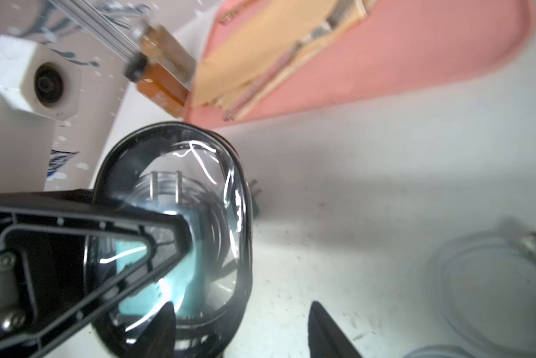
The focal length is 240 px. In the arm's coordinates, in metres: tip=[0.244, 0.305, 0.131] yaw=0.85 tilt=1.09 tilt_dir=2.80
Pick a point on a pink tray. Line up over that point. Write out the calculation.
Pink tray: at (449, 24)
Spot straight below the gripper: (251, 314)
Offset right in the image ≈ 0.139 m
Offset up in the image ≈ 0.204 m
Image right, in the arm's axes = (cos(yaw), sin(yaw)) = (cos(0.85), sin(0.85)) = (0.660, 0.751)
Image up, in the arm's axes = (-sin(yaw), cos(yaw)) = (-0.751, 0.660)
Move = offset right × image right + offset up × image up = 0.139 × (0.660, 0.751) + 0.204 × (-0.751, 0.660) = (-0.061, 0.239) m
Goal = tip + move = (0.244, 0.305) + (-0.061, 0.239) = (0.183, 0.544) m
Distance to move = √((-0.061)² + 0.239²) = 0.247 m
Already lined up (within 0.02 m)? 0.247 ≥ 0.02, so no
